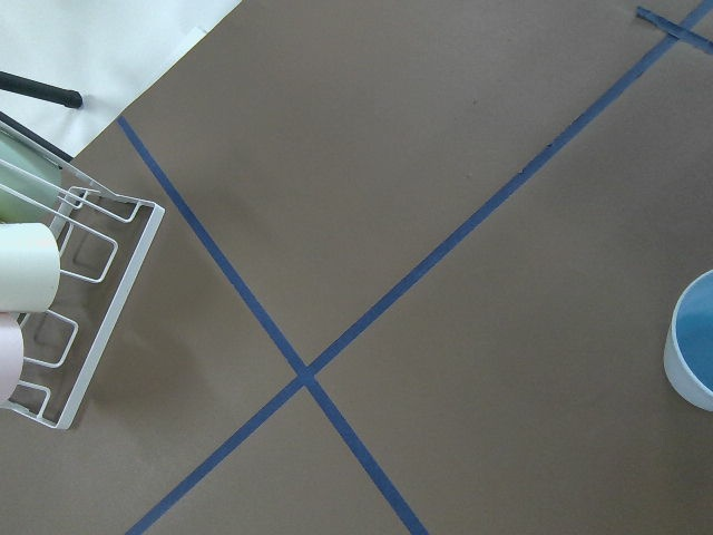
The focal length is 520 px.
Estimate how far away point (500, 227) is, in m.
0.398
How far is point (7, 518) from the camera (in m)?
0.458
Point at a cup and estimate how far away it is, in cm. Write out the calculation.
Pixel: (28, 244)
Edges: (30, 223), (30, 311)
Size in the image = 311 - 223 = 88 px
Real size ≈ 7.2 cm
Distance from the camera = focal length × real size / size in the image = 520 × 7.2 / 88 = 42.5 cm
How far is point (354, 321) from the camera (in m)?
0.412
